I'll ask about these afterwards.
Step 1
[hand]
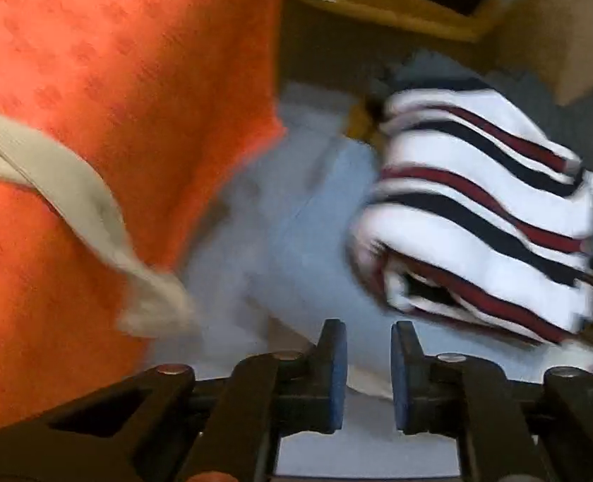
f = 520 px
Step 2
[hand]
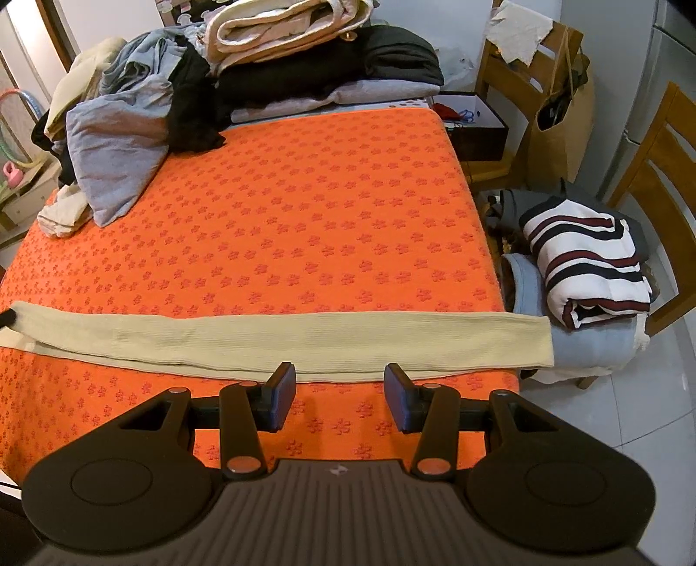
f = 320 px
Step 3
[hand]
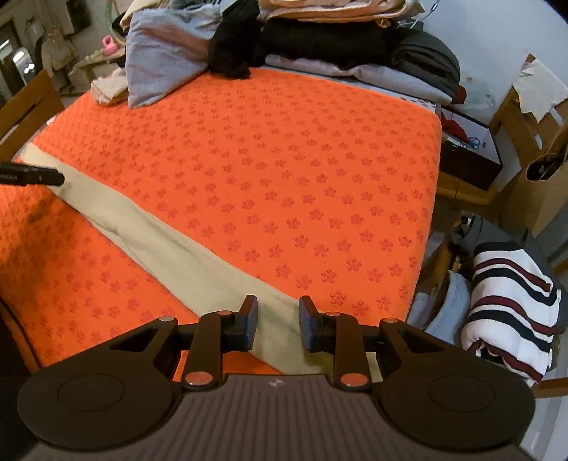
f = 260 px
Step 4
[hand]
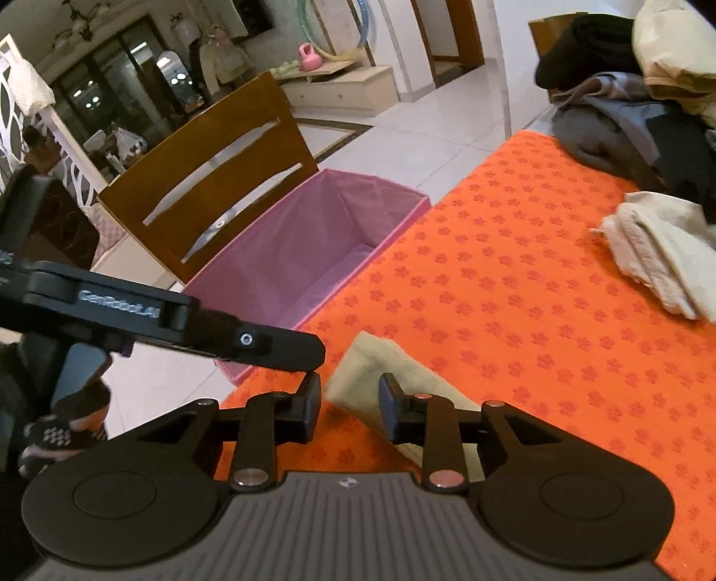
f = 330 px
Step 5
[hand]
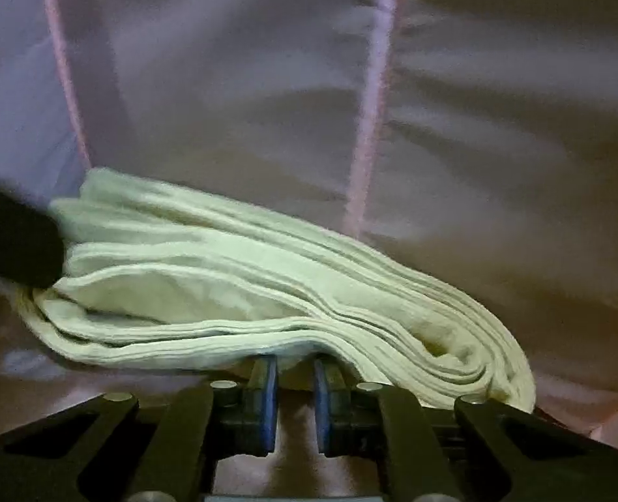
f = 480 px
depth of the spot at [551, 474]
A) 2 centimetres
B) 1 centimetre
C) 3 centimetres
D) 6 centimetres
D)
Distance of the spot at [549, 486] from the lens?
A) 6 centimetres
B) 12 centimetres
A)
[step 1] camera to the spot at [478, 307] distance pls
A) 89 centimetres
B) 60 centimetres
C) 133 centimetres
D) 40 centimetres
D)
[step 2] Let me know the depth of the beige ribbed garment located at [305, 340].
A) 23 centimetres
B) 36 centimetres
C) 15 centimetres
A)
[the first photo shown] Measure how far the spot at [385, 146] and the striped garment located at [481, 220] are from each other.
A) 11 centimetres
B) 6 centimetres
A)
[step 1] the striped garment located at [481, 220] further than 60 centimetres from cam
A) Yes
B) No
B)
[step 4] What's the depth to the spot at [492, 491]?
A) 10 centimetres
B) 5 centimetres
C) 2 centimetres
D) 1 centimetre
B)
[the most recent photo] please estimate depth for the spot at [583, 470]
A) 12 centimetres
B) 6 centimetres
B)
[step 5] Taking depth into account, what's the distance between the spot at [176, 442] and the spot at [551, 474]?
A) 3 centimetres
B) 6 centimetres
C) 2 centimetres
B)
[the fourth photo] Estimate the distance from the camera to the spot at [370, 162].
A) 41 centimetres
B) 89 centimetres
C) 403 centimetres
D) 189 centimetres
D)
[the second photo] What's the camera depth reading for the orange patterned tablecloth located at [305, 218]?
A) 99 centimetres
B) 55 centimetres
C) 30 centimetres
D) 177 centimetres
C)
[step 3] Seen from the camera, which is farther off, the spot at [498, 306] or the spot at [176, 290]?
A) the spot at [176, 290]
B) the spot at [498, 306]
B)
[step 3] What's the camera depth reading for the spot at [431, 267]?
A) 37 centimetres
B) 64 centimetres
B)
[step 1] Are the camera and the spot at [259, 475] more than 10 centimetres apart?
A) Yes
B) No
B)
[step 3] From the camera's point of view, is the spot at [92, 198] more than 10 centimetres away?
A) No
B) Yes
B)
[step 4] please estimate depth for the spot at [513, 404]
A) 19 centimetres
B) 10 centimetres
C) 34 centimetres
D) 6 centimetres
A)
